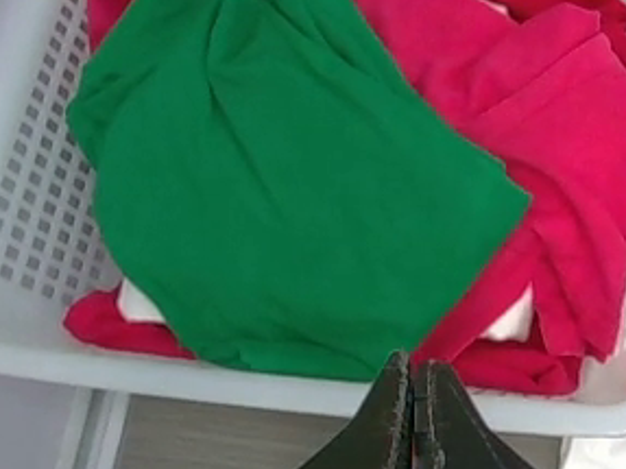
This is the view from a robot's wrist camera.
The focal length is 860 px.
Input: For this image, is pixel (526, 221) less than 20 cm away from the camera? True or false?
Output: False
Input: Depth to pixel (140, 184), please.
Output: 43.8 cm
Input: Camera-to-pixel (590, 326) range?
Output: 38.5 cm
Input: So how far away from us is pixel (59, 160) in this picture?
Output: 47.9 cm
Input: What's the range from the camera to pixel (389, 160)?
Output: 37.8 cm
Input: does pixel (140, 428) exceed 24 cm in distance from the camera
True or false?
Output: True
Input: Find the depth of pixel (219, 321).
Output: 42.5 cm
